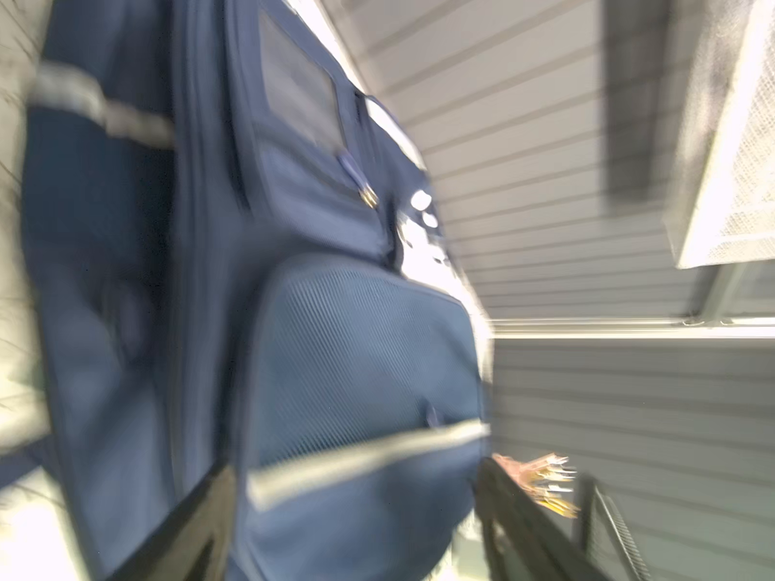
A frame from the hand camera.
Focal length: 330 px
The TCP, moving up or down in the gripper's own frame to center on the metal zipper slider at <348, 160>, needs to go 5.5cm up.
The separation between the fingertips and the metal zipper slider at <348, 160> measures 24.5cm.
